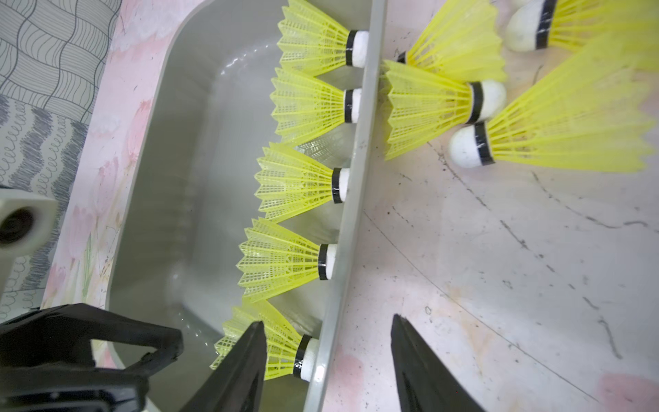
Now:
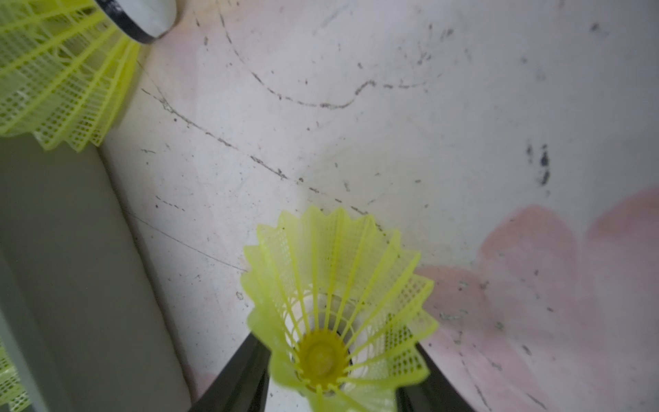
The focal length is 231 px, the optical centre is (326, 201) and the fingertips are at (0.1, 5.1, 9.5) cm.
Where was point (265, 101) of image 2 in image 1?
[535, 193]
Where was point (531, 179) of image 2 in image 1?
out of view
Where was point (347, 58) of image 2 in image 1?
[628, 200]
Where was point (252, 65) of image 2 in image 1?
[535, 168]
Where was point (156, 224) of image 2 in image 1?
[379, 224]
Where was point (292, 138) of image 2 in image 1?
[547, 226]
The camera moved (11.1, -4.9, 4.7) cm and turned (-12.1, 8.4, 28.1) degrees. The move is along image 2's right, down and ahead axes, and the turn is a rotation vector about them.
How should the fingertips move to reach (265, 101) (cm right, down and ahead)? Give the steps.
Match in image 1: (535, 193)
Lens distortion: small
Corrected for the turn = (535, 193) rotated by (12.1, -8.4, -28.1) degrees = (456, 61)
Disparity in x = 456 - 265 = 191 px
Pixels from centre = 456 - 326 = 130 px
Depth = (focal length * move right - pixels from centre * move ahead) / disparity = (231 * 11.1 - 130 * 4.7) / 191 = (2564.1 - 611) / 191 = 1953.1 / 191 = 10.2 cm
Right of the camera ≈ -2.7 cm
Down from the camera ≈ -4.1 cm
Offset = (right, down, depth) - fingertips = (-2.7, -4.1, 10.2) - (0.1, 5.1, 9.5) = (-2.8, -9.2, 0.7) cm
Would the fingertips close on that exact spot? no
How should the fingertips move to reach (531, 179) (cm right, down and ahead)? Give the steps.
Match in image 1: out of view, so can't triangulate
Depth ≈ 8.0 cm
Right of the camera = (x - centre x) * depth / focal length = (531 - 326) * 8.0 / 231 = 7.1 cm
Down from the camera = (y - centre y) * depth / focal length = (179 - 201) * 8.0 / 231 = -0.8 cm
Offset = (right, down, depth) - fingertips = (7.1, -0.8, 8.0) - (0.1, 5.1, 9.5) = (7.0, -5.9, -1.5) cm
Would the fingertips close on that exact spot? no
